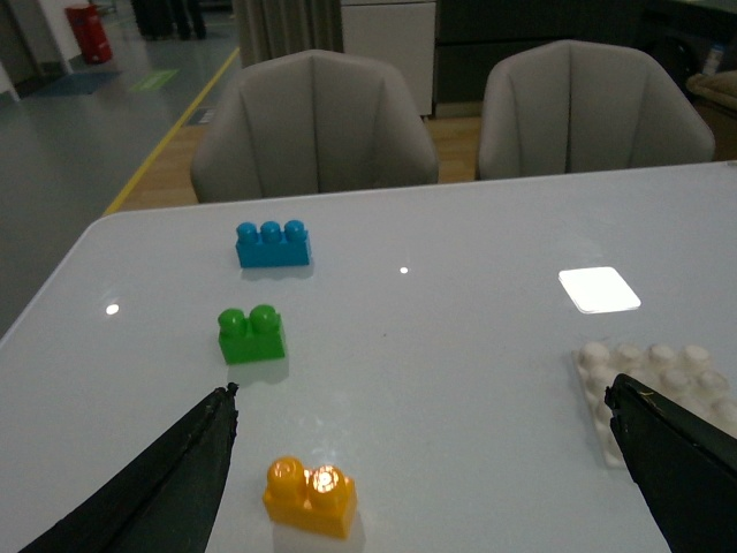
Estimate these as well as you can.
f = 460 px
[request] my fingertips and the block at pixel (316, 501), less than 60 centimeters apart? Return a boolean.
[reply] true
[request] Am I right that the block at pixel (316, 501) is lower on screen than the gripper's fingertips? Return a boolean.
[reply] true
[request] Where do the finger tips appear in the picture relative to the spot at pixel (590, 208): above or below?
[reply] below
